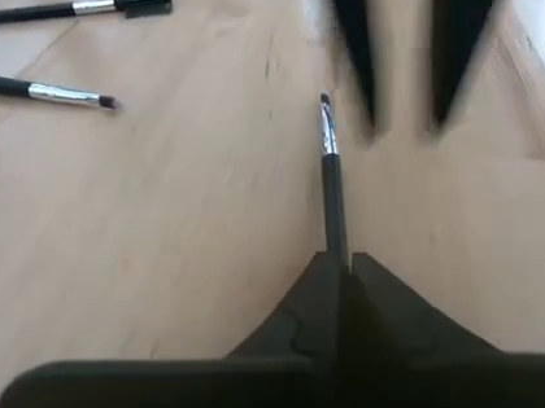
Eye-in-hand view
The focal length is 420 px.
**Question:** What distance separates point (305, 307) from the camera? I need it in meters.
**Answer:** 0.074 m

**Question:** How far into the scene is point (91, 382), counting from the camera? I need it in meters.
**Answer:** 0.036 m

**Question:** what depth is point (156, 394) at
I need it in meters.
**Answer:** 0.036 m

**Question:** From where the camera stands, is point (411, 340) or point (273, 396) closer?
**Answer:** point (273, 396)

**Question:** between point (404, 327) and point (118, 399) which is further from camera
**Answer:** point (404, 327)

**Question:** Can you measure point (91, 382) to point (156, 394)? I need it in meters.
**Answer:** 0.005 m

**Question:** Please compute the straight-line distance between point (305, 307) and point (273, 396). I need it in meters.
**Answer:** 0.039 m

